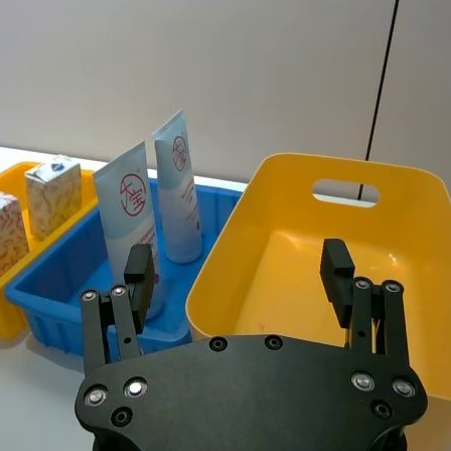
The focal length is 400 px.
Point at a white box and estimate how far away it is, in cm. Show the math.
Location: (53, 183)
Edge pixels: (28, 199), (81, 194)
Apparent size = sqrt((81 - 28)^2 + (199 - 194)^2) = 53 px
Actual size: about 6.7 cm
Distance from the camera = focal length * actual size / apparent size = 400 * 6.7 / 53 = 50.6 cm
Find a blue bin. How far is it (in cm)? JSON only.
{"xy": [55, 285], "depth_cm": 40.6}
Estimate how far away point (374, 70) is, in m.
0.54
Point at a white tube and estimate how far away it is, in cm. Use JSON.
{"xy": [178, 201], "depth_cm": 43.6}
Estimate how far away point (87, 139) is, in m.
0.74
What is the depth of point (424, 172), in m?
0.45
